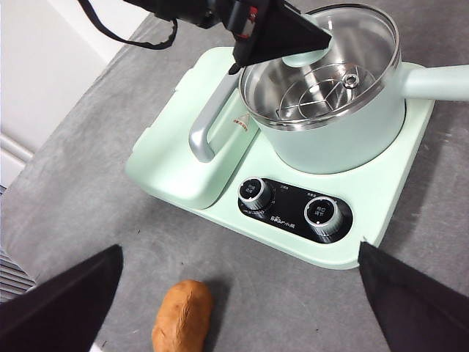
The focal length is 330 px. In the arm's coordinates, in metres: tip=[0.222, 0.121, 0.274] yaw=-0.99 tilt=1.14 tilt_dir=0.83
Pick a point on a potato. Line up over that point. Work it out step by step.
Potato: at (181, 326)
Going straight down, the gripper lands: below the image
Gap right in the image ≈ -0.174 m
Gap up in the image ≈ 0.045 m
Image right, in the arm's axes = (cos(yaw), sin(yaw)) = (cos(-0.99), sin(-0.99)) = (0.549, -0.836)
Image up, in the arm's axes = (-sin(yaw), cos(yaw)) = (0.836, 0.549)
Move = gap right × image right + gap up × image up = -0.174 × (0.549, -0.836) + 0.045 × (0.836, 0.549) = (-0.058, 0.170) m
New position = tip + move = (0.222, 0.121) + (-0.058, 0.170) = (0.164, 0.291) m
Distance to move = √((-0.058)² + 0.170²) = 0.180 m
Lined up before moving (within 0.02 m)? 0.180 ≥ 0.02, so no
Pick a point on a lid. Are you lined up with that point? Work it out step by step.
Lid: at (287, 98)
Going straight down, the gripper lands: below the image
Gap right in the image ≈ -0.006 m
Gap up in the image ≈ 0.240 m
Image right, in the arm's axes = (cos(yaw), sin(yaw)) = (cos(-0.99), sin(-0.99)) = (0.549, -0.836)
Image up, in the arm's axes = (-sin(yaw), cos(yaw)) = (0.836, 0.549)
Move = gap right × image right + gap up × image up = -0.006 × (0.549, -0.836) + 0.240 × (0.836, 0.549) = (0.197, 0.137) m
New position = tip + move = (0.222, 0.121) + (0.197, 0.137) = (0.419, 0.258) m
Distance to move = √(0.197² + 0.137²) = 0.240 m
Lined up (within 0.02 m)? 0.240 ≥ 0.02, so no
